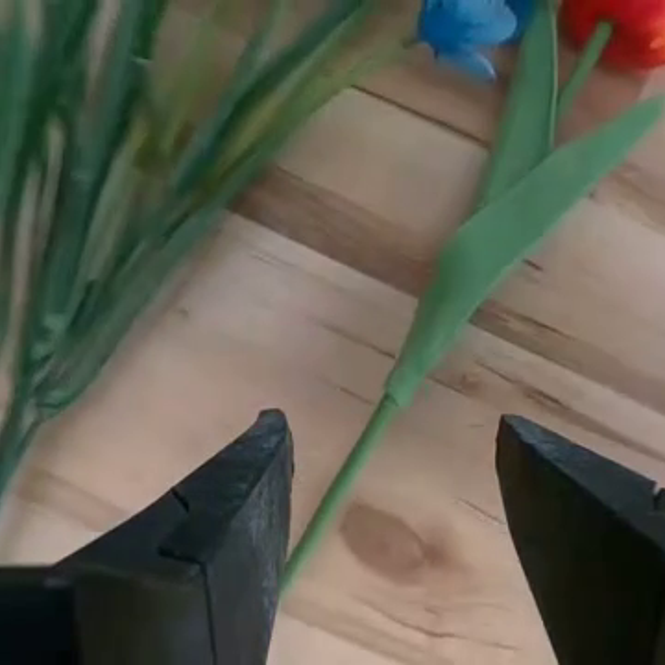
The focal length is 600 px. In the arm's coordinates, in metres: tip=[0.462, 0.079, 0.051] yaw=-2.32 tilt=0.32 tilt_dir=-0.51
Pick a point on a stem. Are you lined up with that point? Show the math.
Stem: at (592, 52)
Going straight down, the gripper lands at: (404, 394)
Error right in the picture: about 0.046 m
Error up in the picture: about 0.087 m
Picture right, in the arm's axes = (cos(yaw), sin(yaw)) = (cos(-2.32), sin(-2.32)) = (-0.681, -0.732)
Picture up, in the arm's axes = (-sin(yaw), cos(yaw)) = (0.732, -0.681)
Move = error right * picture right + error up * picture up = 0.046 * (-0.681, -0.732) + 0.087 * (0.732, -0.681) = (0.032, -0.093) m
Goal = tip + move = (0.462, 0.079) + (0.032, -0.093) = (0.494, -0.014) m
Distance to move = sqrt(0.032^2 + (-0.093)^2) = 0.098 m
Lined up (within 0.02 m)? 0.098 >= 0.02, so no
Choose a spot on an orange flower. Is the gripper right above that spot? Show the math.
Orange flower: at (662, 26)
Going straight down, the gripper lands at: (404, 394)
Error right in the picture: about 0.058 m
Error up in the picture: about 0.088 m
Picture right, in the arm's axes = (cos(yaw), sin(yaw)) = (cos(-2.32), sin(-2.32)) = (-0.681, -0.732)
Picture up, in the arm's axes = (-sin(yaw), cos(yaw)) = (0.732, -0.681)
Move = error right * picture right + error up * picture up = 0.058 * (-0.681, -0.732) + 0.088 * (0.732, -0.681) = (0.025, -0.102) m
Goal = tip + move = (0.462, 0.079) + (0.025, -0.102) = (0.487, -0.023) m
Distance to move = sqrt(0.025^2 + (-0.102)^2) = 0.105 m
Lined up (within 0.02 m)? 0.105 >= 0.02, so no
